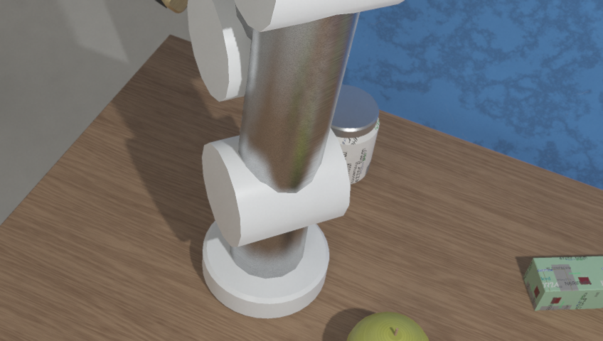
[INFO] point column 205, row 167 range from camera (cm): 81.5
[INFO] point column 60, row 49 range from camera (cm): 204.3
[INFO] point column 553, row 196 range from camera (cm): 102.5
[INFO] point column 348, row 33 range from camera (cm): 62.3
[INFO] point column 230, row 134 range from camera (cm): 104.0
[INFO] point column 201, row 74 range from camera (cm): 75.4
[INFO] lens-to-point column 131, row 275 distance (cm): 88.6
